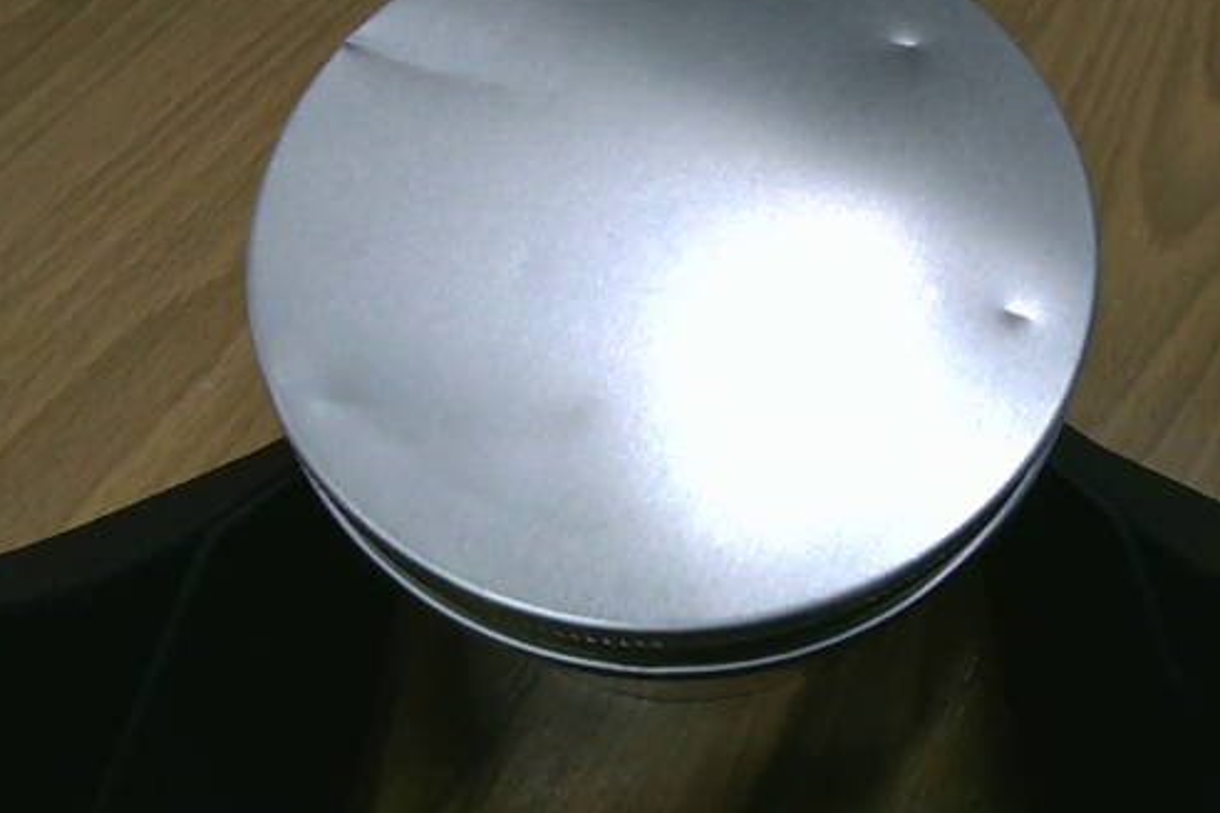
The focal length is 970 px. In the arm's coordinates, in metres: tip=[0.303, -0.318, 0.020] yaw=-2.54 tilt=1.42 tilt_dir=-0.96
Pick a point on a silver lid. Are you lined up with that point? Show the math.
Silver lid: pixel (673, 254)
Going straight down, the gripper lands at: (691, 394)
Offset right in the image ≈ 0.003 m
Offset up in the image ≈ -0.013 m, after correcting for the viewing angle (in raw pixels, the point is above the landing spot)
Image right, in the arm's axes = (cos(yaw), sin(yaw)) = (cos(-2.54), sin(-2.54)) = (-0.824, -0.566)
Image up, in the arm's axes = (-sin(yaw), cos(yaw)) = (0.566, -0.824)
Move = offset right * image right + offset up * image up = 0.003 * (-0.824, -0.566) + (-0.013) * (0.566, -0.824) = (-0.010, 0.009) m
Target = tip + move = (0.303, -0.318) + (-0.010, 0.009) = (0.293, -0.309) m
Distance to move = sqrt((-0.010)^2 + 0.009^2) = 0.013 m
Lined up (within 0.02 m)? 0.013 < 0.02, so yes
